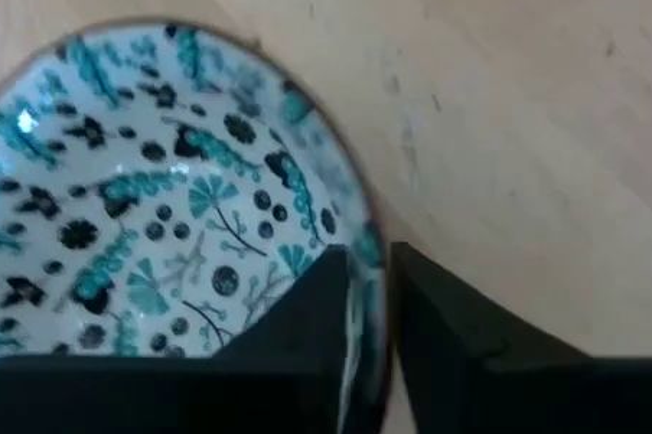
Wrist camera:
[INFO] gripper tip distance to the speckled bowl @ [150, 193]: 0.073 m.
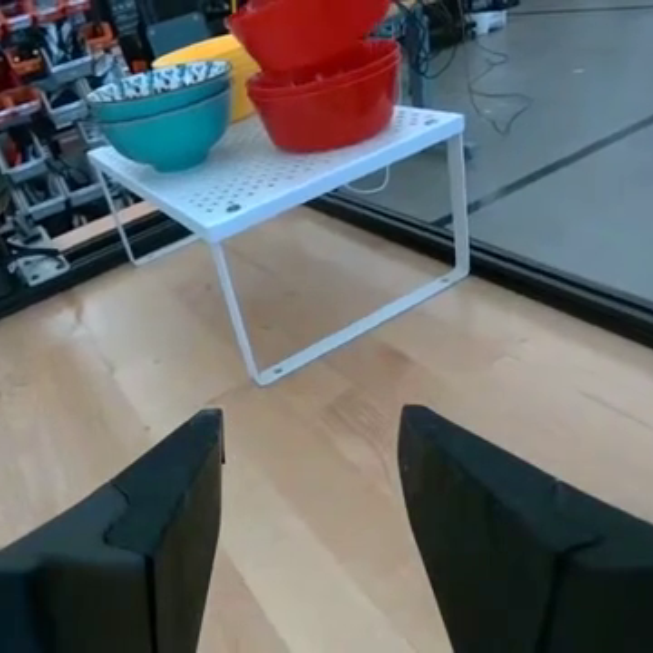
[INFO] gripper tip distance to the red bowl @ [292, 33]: 0.372 m.
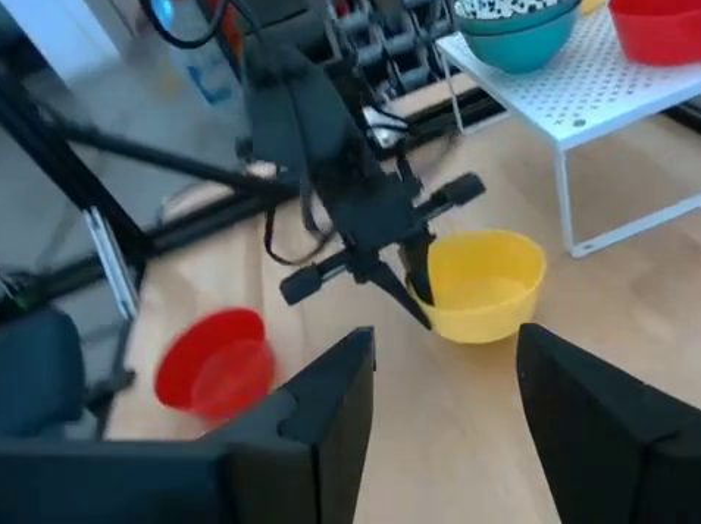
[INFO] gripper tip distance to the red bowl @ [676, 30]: 0.391 m.
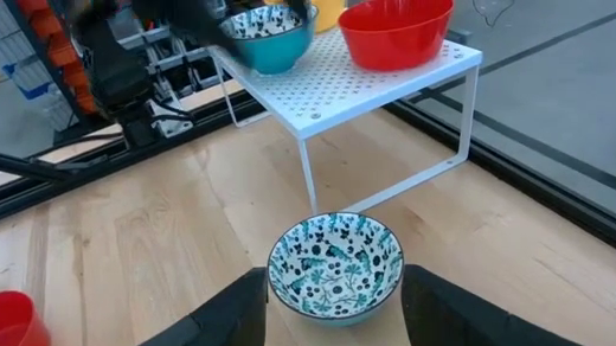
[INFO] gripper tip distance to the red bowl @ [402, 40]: 0.333 m.
